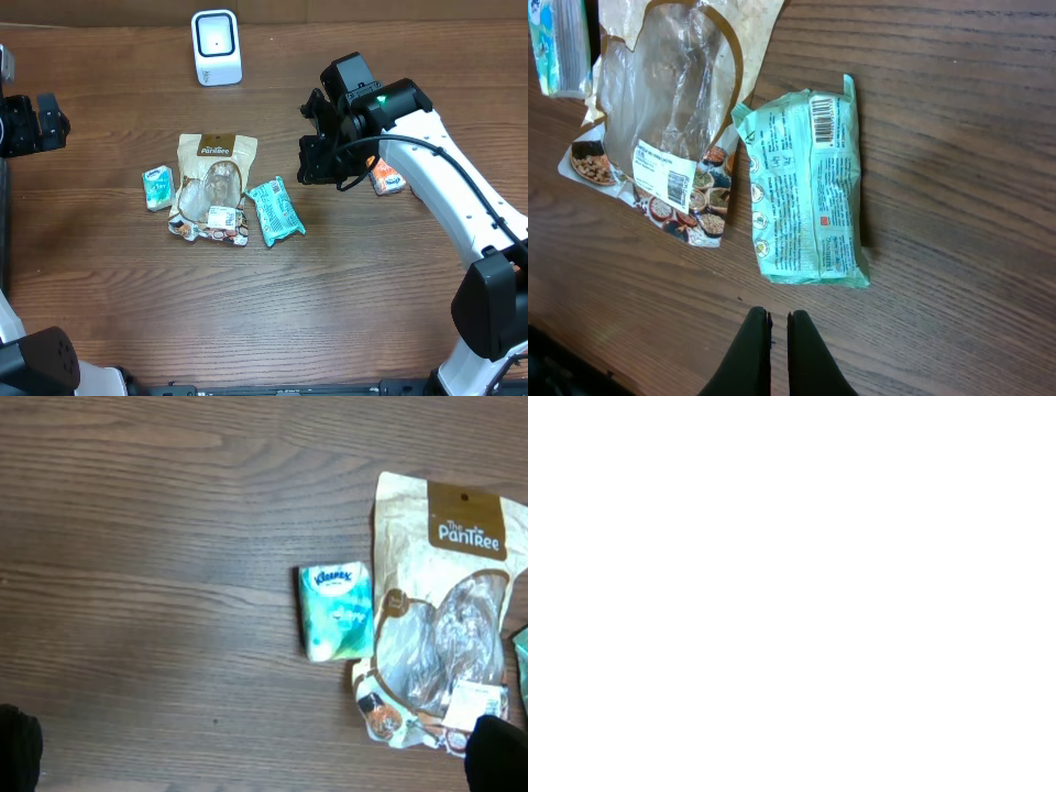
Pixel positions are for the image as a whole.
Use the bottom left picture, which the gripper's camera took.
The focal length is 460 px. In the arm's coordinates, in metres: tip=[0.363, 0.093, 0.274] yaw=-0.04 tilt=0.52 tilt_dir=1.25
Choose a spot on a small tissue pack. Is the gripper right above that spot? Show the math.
Small tissue pack: at (336, 610)
Where the gripper would land: (193, 626)
Gap right in the image ≈ 0.110 m
Gap up in the image ≈ 0.014 m
Image right, in the arm's axes = (cos(yaw), sin(yaw)) = (cos(-0.04), sin(-0.04)) = (0.999, -0.040)
Image up, in the arm's axes = (-sin(yaw), cos(yaw)) = (0.040, 0.999)
Move = gap right × image right + gap up × image up = 0.110 × (0.999, -0.040) + 0.014 × (0.040, 0.999) = (0.110, 0.010) m
Goal = tip + move = (0.363, 0.093) + (0.110, 0.010) = (0.473, 0.103) m
Distance to move = √(0.110² + 0.010²) = 0.110 m
Lined up (within 0.02 m)? 0.110 ≥ 0.02, so no
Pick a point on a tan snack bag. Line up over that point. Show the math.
Tan snack bag: at (449, 597)
Where the gripper would land: (193, 626)
Gap right in the image ≈ 0.206 m
Gap up in the image ≈ 0.025 m
Image right, in the arm's axes = (cos(yaw), sin(yaw)) = (cos(-0.04), sin(-0.04)) = (0.999, -0.040)
Image up, in the arm's axes = (-sin(yaw), cos(yaw)) = (0.040, 0.999)
Move = gap right × image right + gap up × image up = 0.206 × (0.999, -0.040) + 0.025 × (0.040, 0.999) = (0.207, 0.017) m
Goal = tip + move = (0.363, 0.093) + (0.207, 0.017) = (0.570, 0.110) m
Distance to move = √(0.207² + 0.017²) = 0.208 m
Lined up already (within 0.02 m)? 0.208 ≥ 0.02, so no
